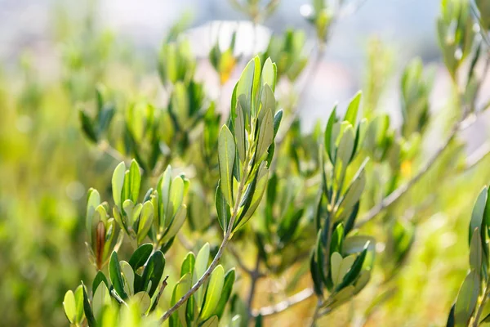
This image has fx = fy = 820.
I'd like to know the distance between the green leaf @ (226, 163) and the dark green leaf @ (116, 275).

9.5 cm

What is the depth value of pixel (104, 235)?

52.7 cm

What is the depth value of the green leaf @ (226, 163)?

47.1 cm

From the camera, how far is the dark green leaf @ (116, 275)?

48.4 cm

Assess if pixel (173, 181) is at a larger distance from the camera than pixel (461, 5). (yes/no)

no

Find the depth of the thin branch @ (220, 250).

46.4 cm

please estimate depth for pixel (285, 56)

71.1 cm

